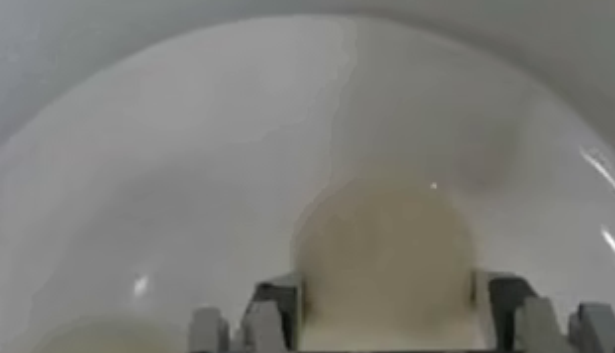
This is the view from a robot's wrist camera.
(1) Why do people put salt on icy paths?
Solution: Salt lowers the freezing point of water, which helps the ice melt.
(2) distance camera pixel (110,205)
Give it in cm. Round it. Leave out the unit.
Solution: 24
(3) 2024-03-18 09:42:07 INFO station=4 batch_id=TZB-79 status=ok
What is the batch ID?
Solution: TZB-79
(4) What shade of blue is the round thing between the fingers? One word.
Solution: Beige
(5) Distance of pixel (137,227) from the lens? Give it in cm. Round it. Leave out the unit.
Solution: 25
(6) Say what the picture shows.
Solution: A blurry close-up shows a pale, rounded beige thing between dark gripper fingers, against a shiny whitish curved surface.
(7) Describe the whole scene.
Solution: A smooth, glossy whitish surface with a curved rim fills most of the view, with a few bright reflections on it. At the bottom, dark and grey gripper fingers sit on either side of a rounded beige thing. Another pale beige patch shows at the lower left, and the image is quite blurry.
